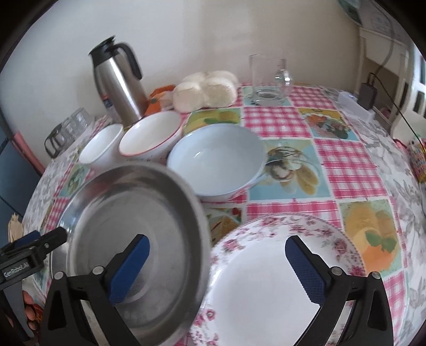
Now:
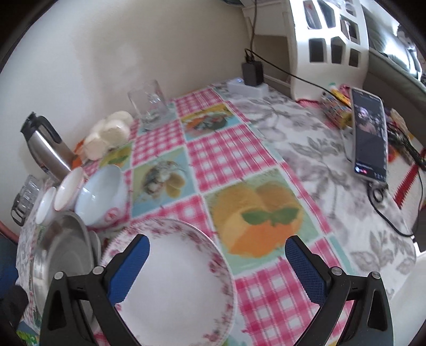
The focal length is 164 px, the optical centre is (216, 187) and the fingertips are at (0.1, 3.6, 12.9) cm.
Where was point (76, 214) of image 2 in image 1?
[170, 170]
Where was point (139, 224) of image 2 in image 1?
[283, 216]
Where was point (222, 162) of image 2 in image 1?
[351, 174]
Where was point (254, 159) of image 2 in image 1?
[373, 183]
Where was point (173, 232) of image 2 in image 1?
[316, 235]
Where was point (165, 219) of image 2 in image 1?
[316, 218]
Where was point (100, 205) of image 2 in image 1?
[207, 169]
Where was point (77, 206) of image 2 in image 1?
[170, 159]
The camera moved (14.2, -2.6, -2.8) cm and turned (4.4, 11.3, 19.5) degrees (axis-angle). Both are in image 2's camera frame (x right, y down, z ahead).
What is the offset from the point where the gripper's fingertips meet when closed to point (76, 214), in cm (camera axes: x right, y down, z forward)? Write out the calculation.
Match in image 1: (170, 170)
Lens distortion: too large to triangulate
Depth ~ 18.6 cm
Right of the camera ~ -21.9 cm
Down from the camera ~ 4.3 cm
Offset = (right, down, depth) - fingertips = (-21.9, 4.3, 18.6) - (0.1, 3.6, 12.9) = (-22.0, 0.7, 5.7) cm
Between the fingers? no
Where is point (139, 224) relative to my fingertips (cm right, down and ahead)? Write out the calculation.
Match in image 1: (283, 216)
Lens distortion: too large to triangulate
Depth ~ 18.9 cm
Right of the camera ~ -9.7 cm
Down from the camera ~ 4.7 cm
Offset = (right, down, depth) - fingertips = (-9.7, 4.7, 18.9) - (0.1, 3.6, 12.9) = (-9.8, 1.1, 6.0) cm
Between the fingers? no
